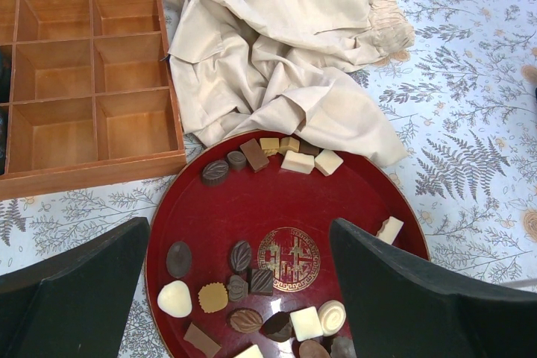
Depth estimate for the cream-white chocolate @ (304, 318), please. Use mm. 313
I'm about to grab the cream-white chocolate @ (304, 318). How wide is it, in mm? 27
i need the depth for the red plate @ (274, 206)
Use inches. 14.6
